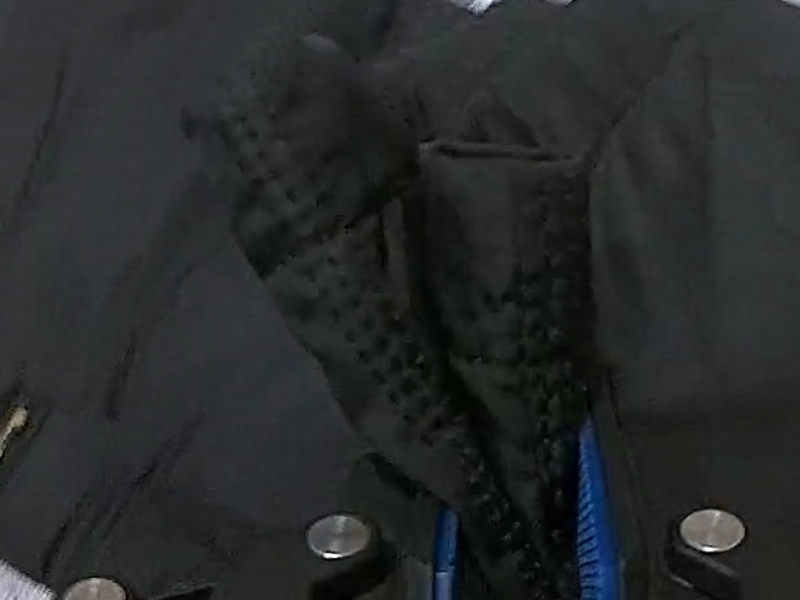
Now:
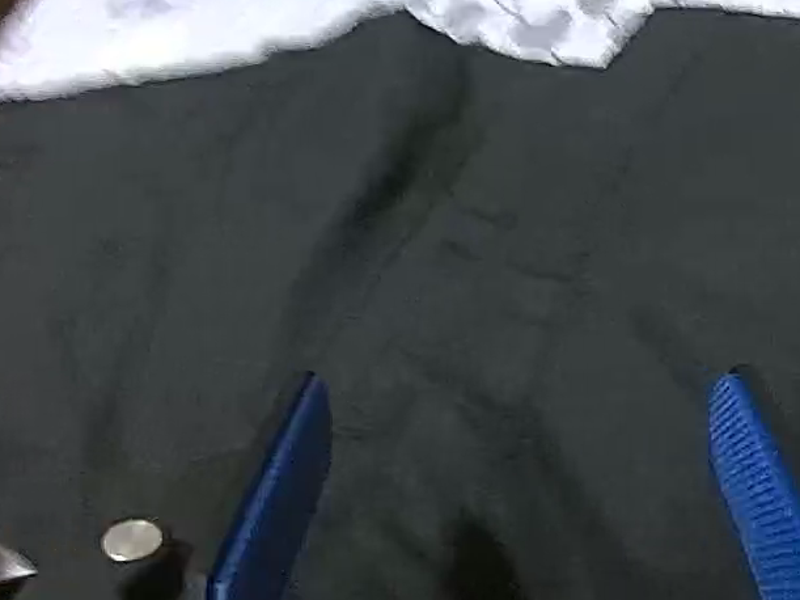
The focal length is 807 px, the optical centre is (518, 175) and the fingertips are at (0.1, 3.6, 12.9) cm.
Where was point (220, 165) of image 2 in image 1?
[123, 42]
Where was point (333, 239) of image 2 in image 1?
[236, 138]
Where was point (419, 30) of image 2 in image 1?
out of view
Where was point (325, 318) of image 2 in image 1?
[217, 216]
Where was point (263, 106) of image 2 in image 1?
out of view
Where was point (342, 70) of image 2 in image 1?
out of view
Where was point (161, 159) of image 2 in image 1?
[60, 22]
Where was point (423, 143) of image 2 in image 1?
[338, 63]
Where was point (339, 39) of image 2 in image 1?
out of view
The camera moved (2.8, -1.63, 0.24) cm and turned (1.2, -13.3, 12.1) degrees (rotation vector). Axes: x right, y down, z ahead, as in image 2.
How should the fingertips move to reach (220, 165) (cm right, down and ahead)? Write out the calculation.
In image 1: (123, 42)
Lens distortion: too large to triangulate
Estimated depth: about 30.7 cm
Right of the camera: about -11.9 cm
Down from the camera: about -0.4 cm
Offset = (right, down, depth) - fingertips = (-11.9, -0.4, 30.7) - (0.1, 3.6, 12.9) = (-12.0, -4.0, 17.8) cm
Between the fingers? no
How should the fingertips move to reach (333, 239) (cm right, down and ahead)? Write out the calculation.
In image 1: (236, 138)
Lens distortion: too large to triangulate
Estimated depth: about 25.9 cm
Right of the camera: about -6.1 cm
Down from the camera: about 2.1 cm
Offset = (right, down, depth) - fingertips = (-6.1, 2.1, 25.9) - (0.1, 3.6, 12.9) = (-6.2, -1.5, 13.0) cm
Between the fingers? no
